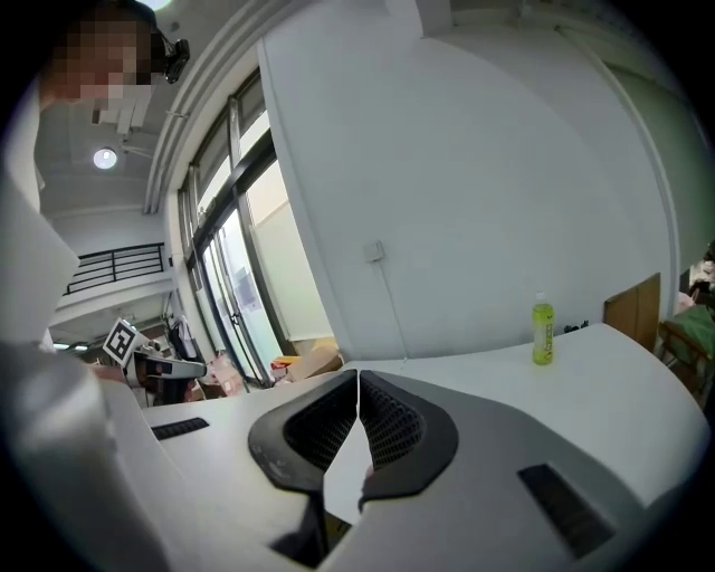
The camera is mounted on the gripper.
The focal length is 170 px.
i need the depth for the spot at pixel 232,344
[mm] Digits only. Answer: 2045
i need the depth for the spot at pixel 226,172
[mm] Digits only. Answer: 1613
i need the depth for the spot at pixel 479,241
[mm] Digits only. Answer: 563
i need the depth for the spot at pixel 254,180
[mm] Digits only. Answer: 1416
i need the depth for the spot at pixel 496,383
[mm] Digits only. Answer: 348
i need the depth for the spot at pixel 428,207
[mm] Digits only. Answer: 618
